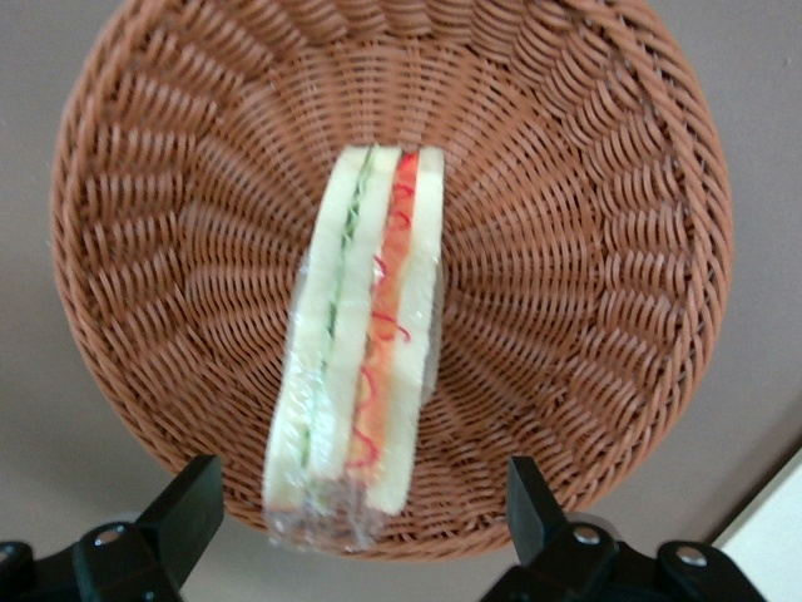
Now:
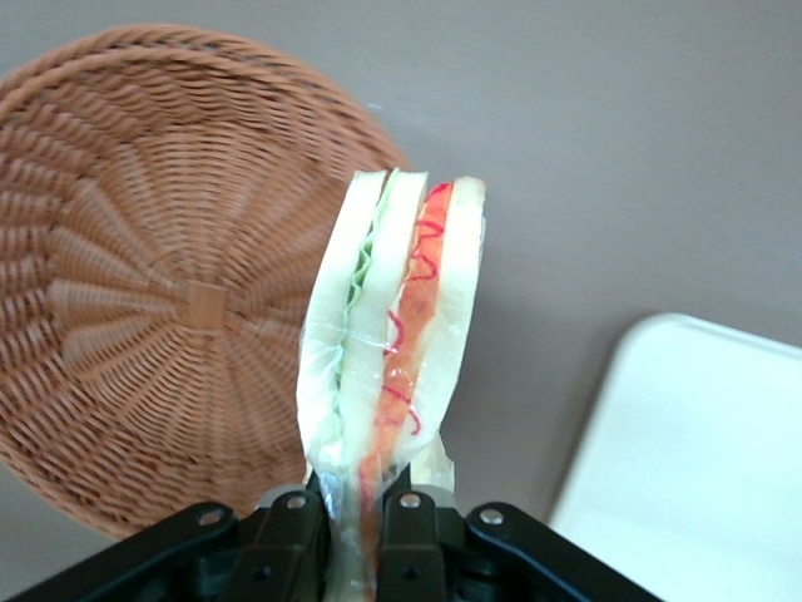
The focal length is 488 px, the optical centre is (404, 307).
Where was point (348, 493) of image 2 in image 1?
moved
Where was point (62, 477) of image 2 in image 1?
[178, 438]
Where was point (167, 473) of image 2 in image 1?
hidden
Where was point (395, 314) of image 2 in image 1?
moved
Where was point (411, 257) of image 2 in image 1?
moved
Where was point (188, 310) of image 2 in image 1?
hidden
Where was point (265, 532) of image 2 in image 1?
on the gripper
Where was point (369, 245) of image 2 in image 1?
moved
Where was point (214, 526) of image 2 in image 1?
on the gripper
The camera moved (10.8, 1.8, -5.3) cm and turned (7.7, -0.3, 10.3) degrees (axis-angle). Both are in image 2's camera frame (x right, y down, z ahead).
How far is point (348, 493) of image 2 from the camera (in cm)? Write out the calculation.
Same point in image 1: it moved, so can't triangulate
Estimated depth ≈ 12.3 cm
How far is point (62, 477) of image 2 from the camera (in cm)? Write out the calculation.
Same point in image 1: (178, 438)
Lens distortion: small
With the camera's turn undone = (178, 438) rotated by (-7.7, 0.3, -10.3) degrees = (204, 552)
Disparity in x = 204 - 62 = 142 px
Pixels from centre = 204 - 404 = -200 px
Depth = (focal length · move right - pixels from centre · move ahead) / disparity = (488 · 10.8 - (-200) · (-5.3)) / 142 = (5270.4 - 1060) / 142 = 4210.4 / 142 = 29.7 cm
